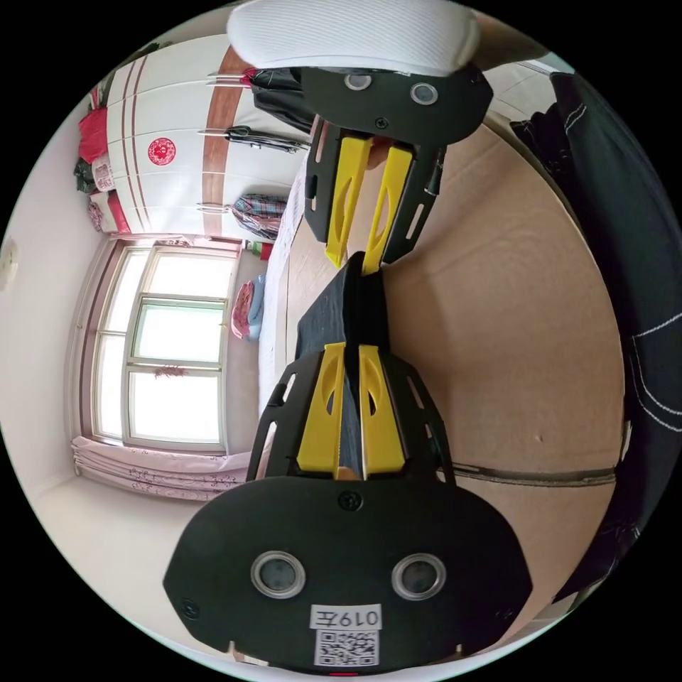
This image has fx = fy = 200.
the spot at (224,406) distance to camera: 10 ft
further back: the spot at (218,280) or the spot at (170,408): the spot at (218,280)
the spot at (181,256) distance from lens: 10 ft
